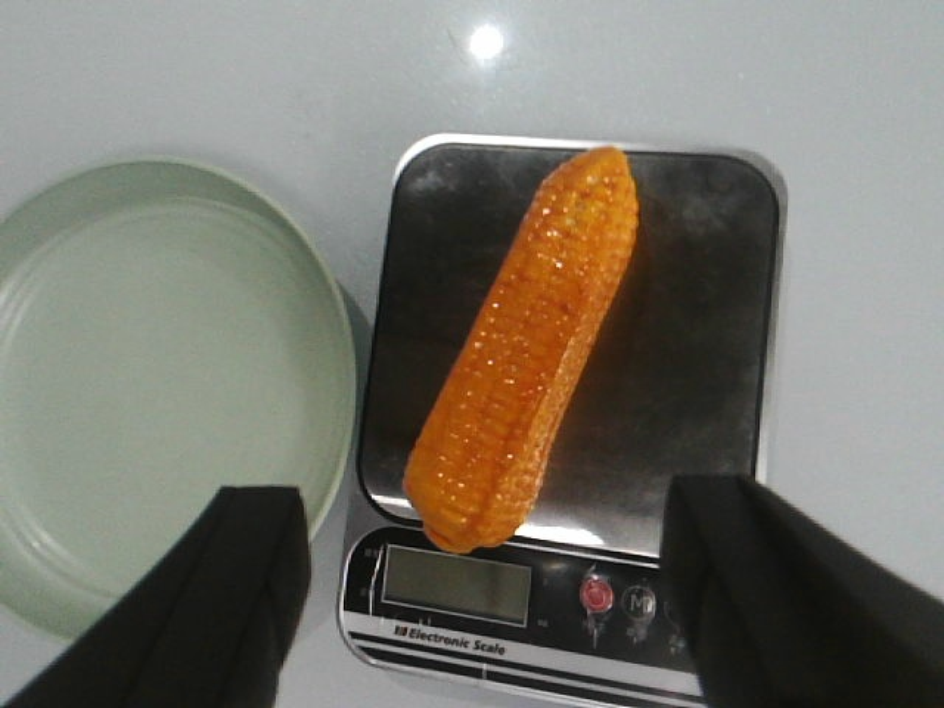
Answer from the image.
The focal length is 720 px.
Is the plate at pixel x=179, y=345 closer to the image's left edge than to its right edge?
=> Yes.
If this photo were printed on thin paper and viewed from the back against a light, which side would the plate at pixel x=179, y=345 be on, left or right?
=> Right.
